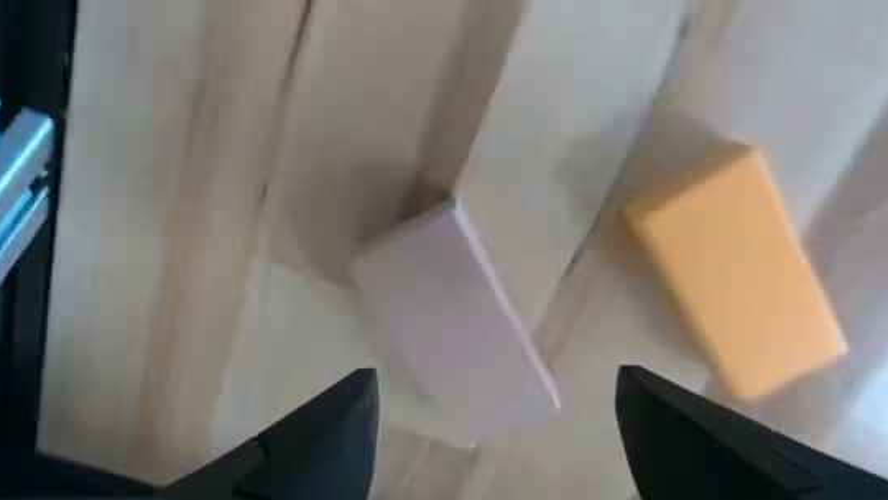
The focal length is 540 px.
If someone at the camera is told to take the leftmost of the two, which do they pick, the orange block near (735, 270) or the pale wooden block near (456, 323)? the pale wooden block
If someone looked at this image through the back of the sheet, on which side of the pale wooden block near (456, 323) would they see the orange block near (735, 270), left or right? left
